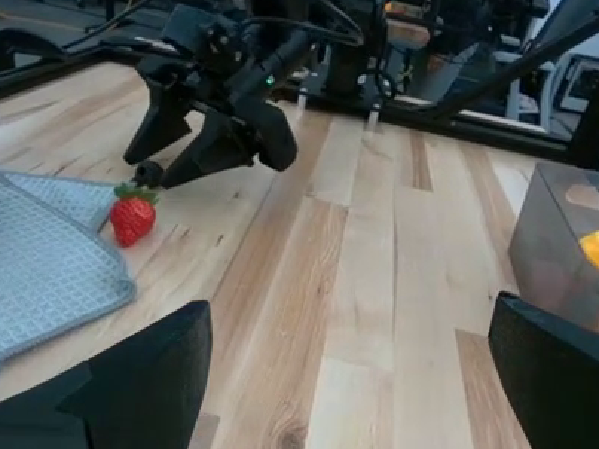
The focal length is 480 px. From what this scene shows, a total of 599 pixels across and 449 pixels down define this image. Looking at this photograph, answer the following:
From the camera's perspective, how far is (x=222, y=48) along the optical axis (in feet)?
1.269

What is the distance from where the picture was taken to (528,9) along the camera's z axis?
1762mm

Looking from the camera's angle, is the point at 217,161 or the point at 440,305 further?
the point at 217,161

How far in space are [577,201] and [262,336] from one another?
0.328 meters

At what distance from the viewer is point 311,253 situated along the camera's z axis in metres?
0.394

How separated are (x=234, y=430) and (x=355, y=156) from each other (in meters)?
0.417

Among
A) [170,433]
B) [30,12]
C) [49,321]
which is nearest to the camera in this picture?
[170,433]

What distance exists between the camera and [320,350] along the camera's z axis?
0.988 ft

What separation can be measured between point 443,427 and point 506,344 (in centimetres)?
19.4

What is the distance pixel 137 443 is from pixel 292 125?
0.607m

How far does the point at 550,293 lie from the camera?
334 mm

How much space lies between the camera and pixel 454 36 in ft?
6.657

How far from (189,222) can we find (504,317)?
0.331 meters

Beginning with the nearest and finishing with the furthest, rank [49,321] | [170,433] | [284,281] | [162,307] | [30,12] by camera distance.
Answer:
[170,433] < [49,321] < [162,307] < [284,281] < [30,12]

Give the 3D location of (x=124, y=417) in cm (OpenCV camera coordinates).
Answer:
(-2.4, 2.7, 6.6)

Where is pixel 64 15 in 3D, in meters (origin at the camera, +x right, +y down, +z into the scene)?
(-2.036, -1.809, 4.192)

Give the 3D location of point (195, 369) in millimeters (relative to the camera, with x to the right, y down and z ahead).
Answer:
(-20, 28, 94)

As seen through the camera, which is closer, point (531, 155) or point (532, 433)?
point (532, 433)

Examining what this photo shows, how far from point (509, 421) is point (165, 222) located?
0.286 metres

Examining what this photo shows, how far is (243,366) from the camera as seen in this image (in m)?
0.278

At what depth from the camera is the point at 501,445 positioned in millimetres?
262

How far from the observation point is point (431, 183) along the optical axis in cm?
56.7

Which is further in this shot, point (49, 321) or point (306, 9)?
point (306, 9)
